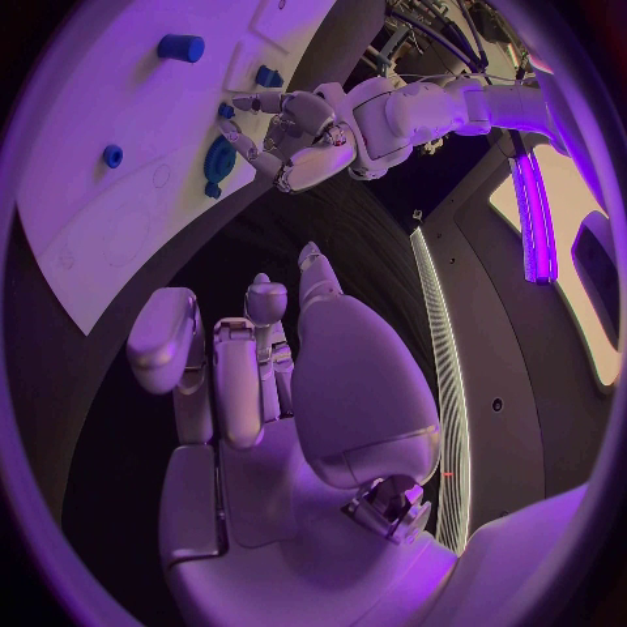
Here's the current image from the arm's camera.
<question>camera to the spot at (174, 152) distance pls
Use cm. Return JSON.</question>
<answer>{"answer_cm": 11.7}</answer>
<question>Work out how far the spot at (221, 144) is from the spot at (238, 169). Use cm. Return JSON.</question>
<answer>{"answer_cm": 9.1}</answer>
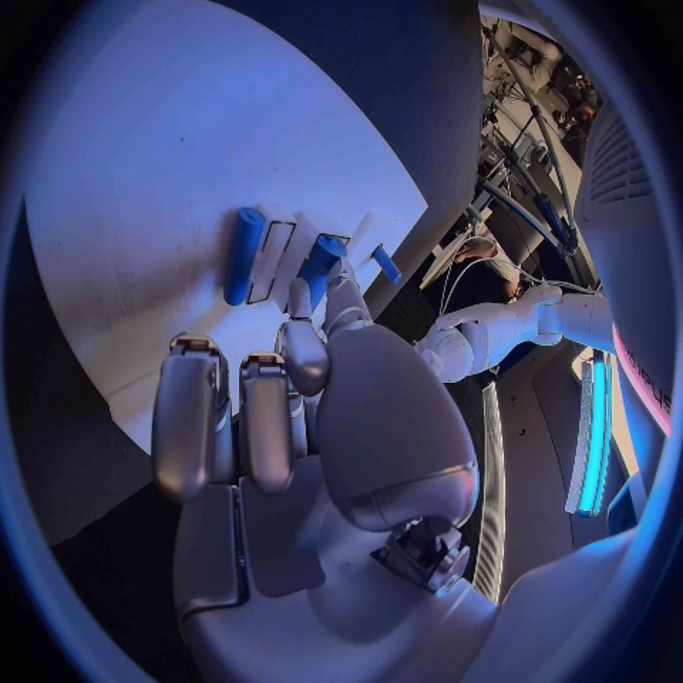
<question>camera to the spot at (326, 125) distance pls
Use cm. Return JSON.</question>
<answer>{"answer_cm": 7.9}</answer>
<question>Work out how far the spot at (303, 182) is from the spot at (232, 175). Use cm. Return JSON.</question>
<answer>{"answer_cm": 4.5}</answer>
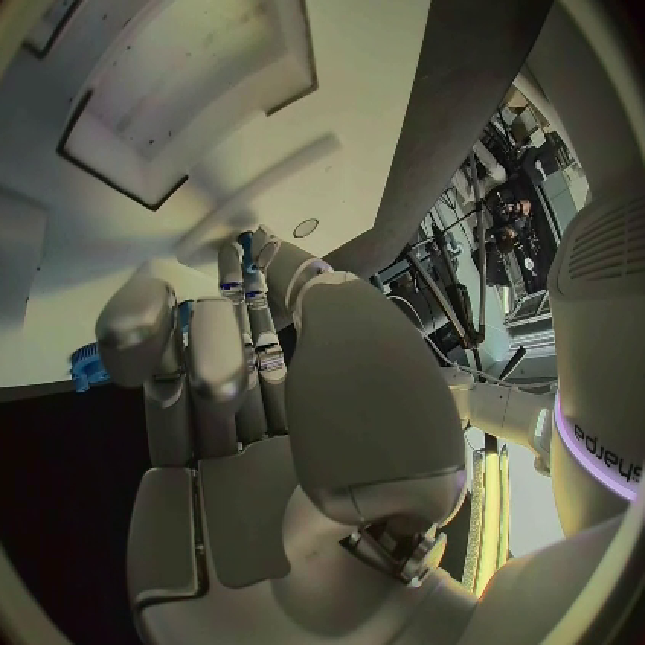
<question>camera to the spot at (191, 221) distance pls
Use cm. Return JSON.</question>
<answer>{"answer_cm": 9.3}</answer>
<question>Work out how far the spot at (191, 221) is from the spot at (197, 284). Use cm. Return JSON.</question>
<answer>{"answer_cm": 6.4}</answer>
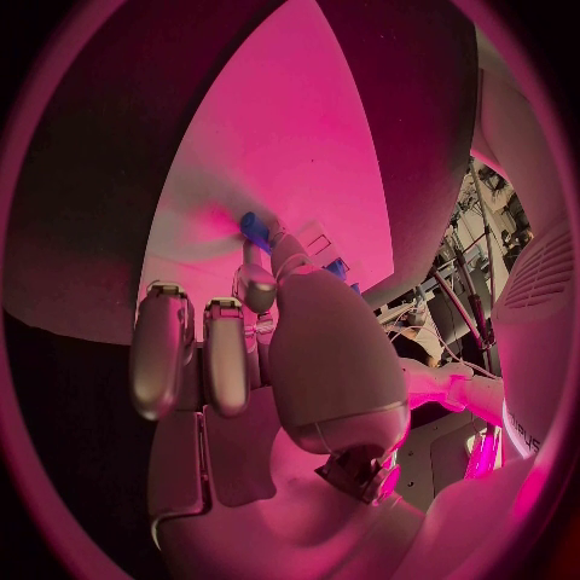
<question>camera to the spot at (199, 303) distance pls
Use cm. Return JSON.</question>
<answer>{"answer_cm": 18.9}</answer>
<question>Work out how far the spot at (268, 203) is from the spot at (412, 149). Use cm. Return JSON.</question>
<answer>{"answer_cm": 13.2}</answer>
